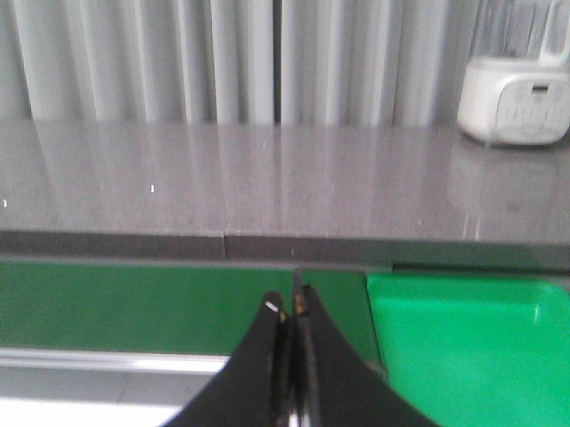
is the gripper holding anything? nothing that i can see
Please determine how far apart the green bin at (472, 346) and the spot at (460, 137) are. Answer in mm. Approximately 643 mm.
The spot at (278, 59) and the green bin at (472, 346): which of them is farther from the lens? The spot at (278, 59).
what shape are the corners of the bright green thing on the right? rounded
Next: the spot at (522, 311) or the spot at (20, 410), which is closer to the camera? The spot at (20, 410).
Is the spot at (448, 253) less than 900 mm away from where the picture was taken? Yes.
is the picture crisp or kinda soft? kinda soft and blurry
